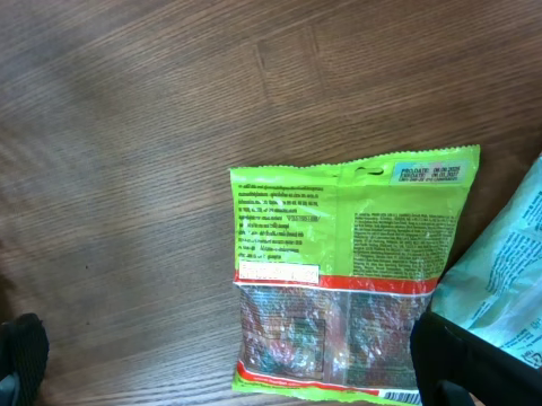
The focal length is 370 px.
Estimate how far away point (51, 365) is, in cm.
29.0
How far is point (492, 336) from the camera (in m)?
0.218
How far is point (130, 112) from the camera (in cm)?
25.6
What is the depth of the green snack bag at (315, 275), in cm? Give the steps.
True size: about 12.3 cm
Edge pixels: (235, 276), (439, 274)
Apparent size = sqrt((439 - 235)^2 + (276 - 274)^2) = 204 px
Distance = focal length * true size / apparent size = 370 * 12.3 / 204 = 22.3 cm
